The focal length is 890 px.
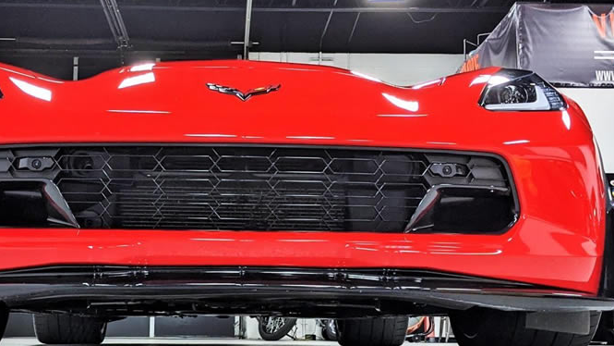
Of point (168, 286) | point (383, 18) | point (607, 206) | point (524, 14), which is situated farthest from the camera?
point (383, 18)

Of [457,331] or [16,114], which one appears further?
[457,331]

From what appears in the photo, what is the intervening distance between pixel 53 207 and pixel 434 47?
12730 mm

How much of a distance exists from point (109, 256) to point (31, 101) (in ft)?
1.48

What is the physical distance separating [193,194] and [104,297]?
33 centimetres

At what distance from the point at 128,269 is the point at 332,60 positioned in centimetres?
1257

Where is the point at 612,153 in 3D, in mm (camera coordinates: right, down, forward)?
(2984, -194, 8958)

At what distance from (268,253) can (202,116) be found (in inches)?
14.7

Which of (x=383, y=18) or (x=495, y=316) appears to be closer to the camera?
(x=495, y=316)

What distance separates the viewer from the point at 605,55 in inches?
361

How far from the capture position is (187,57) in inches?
553

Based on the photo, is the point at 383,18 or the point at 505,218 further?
the point at 383,18

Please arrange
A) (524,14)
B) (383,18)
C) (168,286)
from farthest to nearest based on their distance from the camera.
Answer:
(383,18)
(524,14)
(168,286)

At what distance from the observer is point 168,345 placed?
12.9 feet

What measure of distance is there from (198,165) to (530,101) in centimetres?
88

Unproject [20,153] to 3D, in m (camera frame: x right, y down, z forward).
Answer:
(-0.69, -0.05, 2.09)

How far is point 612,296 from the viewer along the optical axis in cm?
224

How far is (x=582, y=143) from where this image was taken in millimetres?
2278

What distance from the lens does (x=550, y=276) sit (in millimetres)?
2160

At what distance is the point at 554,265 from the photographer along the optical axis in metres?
2.16

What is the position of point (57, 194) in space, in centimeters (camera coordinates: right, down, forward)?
(-59, 5, 207)

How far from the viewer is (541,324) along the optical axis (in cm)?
240

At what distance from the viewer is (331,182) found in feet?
7.20
